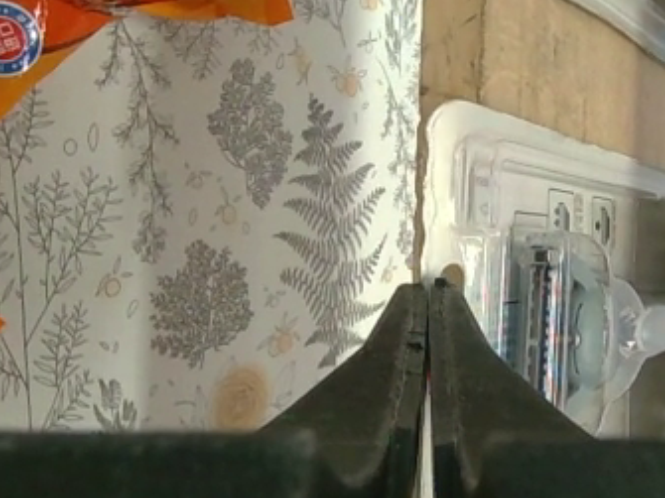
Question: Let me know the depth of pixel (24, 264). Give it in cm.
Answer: ~31.7 centimetres.

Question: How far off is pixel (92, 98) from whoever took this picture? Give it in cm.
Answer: ~33.4 centimetres.

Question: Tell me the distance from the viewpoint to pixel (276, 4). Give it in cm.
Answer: ~35.2 centimetres.

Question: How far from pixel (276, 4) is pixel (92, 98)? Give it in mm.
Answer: ~90 millimetres.

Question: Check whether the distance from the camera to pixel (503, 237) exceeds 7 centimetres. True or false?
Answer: True.

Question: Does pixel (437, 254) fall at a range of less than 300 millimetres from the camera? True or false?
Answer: True.

